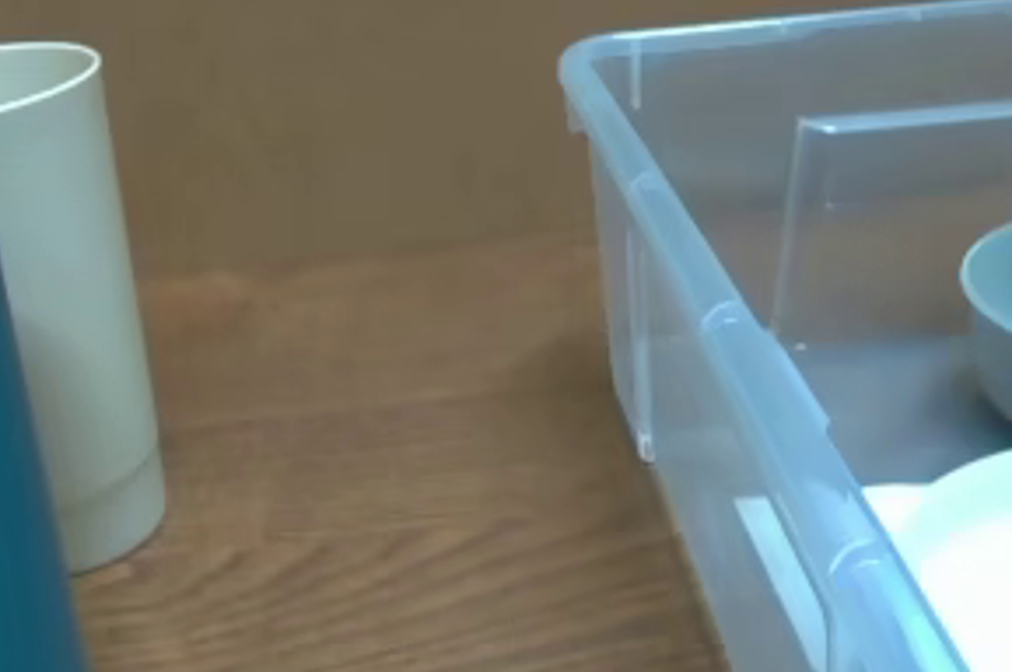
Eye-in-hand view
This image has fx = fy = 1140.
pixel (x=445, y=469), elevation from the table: 0 millimeters
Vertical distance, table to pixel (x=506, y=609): 0 millimeters
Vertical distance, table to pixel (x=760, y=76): 119 millimeters
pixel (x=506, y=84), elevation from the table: 82 millimeters
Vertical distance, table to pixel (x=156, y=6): 141 millimeters
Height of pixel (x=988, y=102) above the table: 99 millimeters
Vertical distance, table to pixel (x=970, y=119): 95 millimeters
